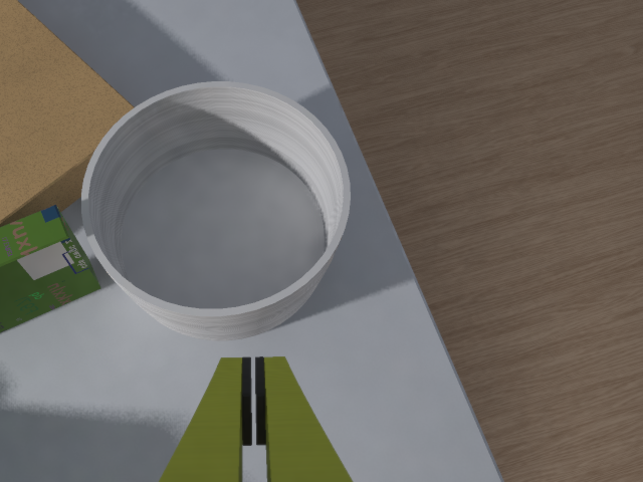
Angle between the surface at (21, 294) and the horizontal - 90°
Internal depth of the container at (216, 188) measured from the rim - 47 millimeters
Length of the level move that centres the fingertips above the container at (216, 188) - 117 millimeters
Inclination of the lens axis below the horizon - 64°
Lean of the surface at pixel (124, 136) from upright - 4°
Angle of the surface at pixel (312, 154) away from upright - 6°
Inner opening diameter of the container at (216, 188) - 115 millimeters
